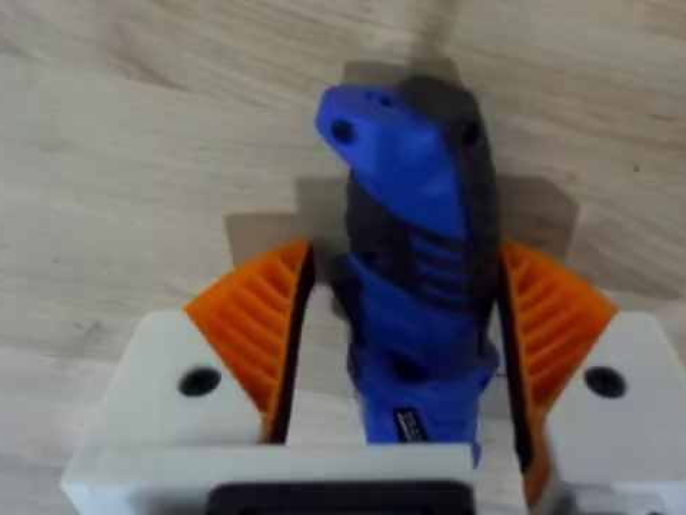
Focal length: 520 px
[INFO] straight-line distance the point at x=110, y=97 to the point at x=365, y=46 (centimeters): 7.6
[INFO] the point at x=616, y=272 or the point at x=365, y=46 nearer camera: point at x=365, y=46
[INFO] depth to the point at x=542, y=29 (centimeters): 13.5
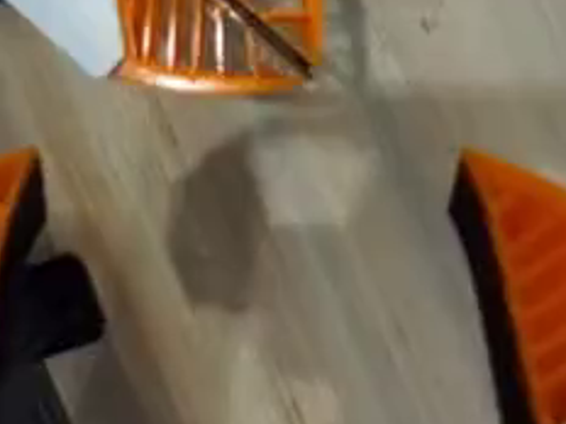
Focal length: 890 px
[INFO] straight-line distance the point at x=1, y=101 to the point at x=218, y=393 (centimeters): 17.0
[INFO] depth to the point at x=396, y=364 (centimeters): 40.1
